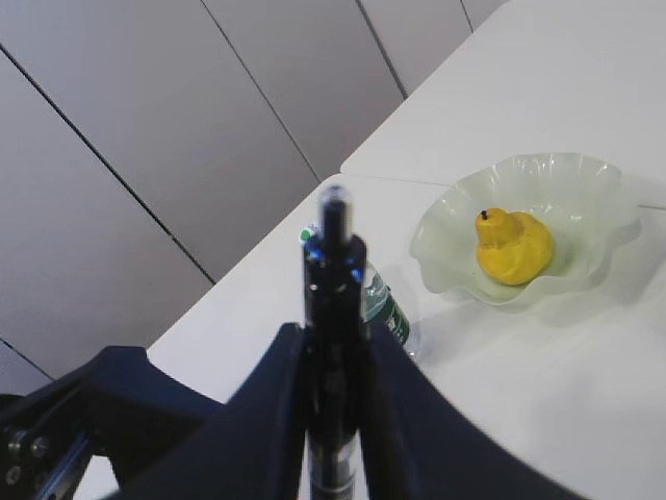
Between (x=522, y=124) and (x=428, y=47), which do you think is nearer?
(x=522, y=124)

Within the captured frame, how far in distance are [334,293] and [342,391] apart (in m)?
0.023

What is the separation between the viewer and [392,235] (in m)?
0.704

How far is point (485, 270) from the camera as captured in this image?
1.710 feet

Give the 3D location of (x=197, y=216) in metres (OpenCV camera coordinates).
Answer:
(-0.311, -0.031, 1.159)

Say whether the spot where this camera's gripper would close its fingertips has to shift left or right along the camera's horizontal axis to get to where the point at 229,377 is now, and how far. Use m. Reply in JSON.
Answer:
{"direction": "left", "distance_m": 0.132}

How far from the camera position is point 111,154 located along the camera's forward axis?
1034 millimetres

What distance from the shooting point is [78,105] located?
38.69 inches

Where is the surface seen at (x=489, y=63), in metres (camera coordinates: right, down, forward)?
(0.291, -0.313, 0.966)

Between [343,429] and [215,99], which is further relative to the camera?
[215,99]

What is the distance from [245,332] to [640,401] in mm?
479

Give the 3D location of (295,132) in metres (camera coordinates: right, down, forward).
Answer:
(-0.097, -0.238, 1.255)

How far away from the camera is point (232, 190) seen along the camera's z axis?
3.909 feet

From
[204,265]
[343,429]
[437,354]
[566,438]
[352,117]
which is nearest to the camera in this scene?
[343,429]

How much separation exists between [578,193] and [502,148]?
20.2cm

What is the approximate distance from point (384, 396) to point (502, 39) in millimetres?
1065

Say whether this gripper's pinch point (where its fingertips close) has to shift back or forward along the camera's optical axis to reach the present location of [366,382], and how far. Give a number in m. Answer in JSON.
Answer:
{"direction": "back", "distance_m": 0.022}

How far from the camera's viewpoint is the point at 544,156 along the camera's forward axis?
583 mm

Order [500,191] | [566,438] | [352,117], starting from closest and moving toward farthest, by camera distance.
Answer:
1. [566,438]
2. [500,191]
3. [352,117]

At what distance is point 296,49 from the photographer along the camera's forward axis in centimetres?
121.0

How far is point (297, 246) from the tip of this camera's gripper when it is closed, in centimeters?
69.5

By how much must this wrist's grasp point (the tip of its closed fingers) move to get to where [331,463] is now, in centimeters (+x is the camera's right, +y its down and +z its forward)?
(0.0, 2.7, -0.6)

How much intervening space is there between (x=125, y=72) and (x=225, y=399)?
70.5cm

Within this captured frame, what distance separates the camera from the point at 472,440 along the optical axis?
7.3 cm

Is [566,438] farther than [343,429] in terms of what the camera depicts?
Yes

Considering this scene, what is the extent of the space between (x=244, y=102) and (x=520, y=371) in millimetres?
901

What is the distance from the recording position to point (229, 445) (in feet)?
0.235
